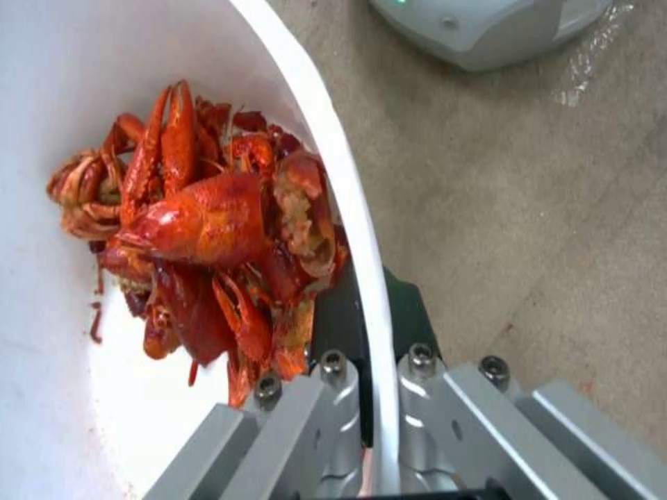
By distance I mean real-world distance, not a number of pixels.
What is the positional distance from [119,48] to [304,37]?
746 millimetres

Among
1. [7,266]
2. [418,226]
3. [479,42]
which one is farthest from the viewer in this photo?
[418,226]

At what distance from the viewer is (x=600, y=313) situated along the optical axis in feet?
2.008

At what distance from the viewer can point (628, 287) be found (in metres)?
0.595

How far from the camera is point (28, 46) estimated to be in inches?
6.49

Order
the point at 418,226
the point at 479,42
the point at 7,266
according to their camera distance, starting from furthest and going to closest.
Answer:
the point at 418,226
the point at 479,42
the point at 7,266

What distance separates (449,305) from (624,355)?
1.002 ft

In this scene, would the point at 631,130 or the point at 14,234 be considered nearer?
the point at 14,234

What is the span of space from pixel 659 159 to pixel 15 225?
84.0cm

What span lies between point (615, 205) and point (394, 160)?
41.0cm

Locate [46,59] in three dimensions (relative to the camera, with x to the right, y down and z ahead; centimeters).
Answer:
(-14.5, -7.2, 16.9)

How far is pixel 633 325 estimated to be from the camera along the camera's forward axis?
598 millimetres

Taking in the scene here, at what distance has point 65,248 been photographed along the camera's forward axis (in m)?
0.207

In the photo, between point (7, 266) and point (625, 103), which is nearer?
point (7, 266)

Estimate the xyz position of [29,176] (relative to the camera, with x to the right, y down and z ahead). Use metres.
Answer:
(-0.171, -0.031, 0.189)

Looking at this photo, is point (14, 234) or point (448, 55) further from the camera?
point (448, 55)

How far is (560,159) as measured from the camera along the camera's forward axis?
2.069ft

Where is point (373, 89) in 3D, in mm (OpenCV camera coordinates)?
(93, -276, 778)

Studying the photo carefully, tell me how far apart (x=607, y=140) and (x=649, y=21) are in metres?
0.155

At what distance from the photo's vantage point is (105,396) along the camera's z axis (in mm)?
215

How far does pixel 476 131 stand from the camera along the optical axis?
68.8 cm

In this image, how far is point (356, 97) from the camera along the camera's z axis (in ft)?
2.610

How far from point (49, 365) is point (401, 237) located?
65.1 cm
